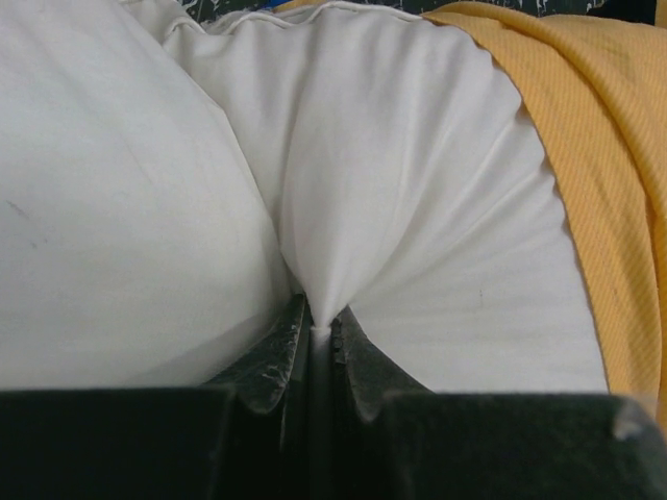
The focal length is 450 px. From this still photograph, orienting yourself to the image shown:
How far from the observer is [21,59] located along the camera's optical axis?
14.7 cm

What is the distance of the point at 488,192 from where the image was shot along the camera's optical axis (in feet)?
0.580

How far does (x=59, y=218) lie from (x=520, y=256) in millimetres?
159

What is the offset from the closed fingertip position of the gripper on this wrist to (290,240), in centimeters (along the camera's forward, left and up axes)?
(0.6, 1.0, 2.3)

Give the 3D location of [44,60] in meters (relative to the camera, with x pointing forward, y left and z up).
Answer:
(0.150, 0.098, 0.064)

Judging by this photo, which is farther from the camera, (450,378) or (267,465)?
(450,378)

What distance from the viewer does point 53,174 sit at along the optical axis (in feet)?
0.466

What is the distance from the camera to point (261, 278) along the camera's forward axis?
0.504 ft

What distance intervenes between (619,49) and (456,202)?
0.426 ft

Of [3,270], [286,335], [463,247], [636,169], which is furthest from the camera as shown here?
[636,169]

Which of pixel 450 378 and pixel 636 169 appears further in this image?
pixel 636 169

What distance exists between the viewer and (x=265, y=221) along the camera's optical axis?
16.3cm

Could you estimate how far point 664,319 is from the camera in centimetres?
18.6

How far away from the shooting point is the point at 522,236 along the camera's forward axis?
172 millimetres

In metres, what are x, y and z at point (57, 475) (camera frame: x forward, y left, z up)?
(0.029, 0.018, -0.015)

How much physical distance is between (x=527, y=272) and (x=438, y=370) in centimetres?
5.1

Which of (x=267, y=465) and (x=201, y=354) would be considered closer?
(x=267, y=465)

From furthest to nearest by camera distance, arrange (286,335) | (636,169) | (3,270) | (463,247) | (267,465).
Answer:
(636,169), (463,247), (3,270), (286,335), (267,465)

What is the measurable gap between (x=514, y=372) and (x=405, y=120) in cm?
10.1

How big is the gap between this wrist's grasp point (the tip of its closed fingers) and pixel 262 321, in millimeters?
21

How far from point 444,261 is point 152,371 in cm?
10.4

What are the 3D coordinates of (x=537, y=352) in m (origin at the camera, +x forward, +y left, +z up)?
(0.162, -0.074, -0.037)

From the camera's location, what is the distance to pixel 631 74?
20.8 cm

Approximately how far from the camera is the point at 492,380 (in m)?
0.156

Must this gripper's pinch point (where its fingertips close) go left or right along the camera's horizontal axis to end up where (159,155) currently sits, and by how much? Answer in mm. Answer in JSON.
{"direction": "left", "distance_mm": 55}

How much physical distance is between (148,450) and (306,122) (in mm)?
152

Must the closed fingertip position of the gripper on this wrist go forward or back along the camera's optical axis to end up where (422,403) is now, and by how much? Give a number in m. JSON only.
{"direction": "back", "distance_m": 0.116}
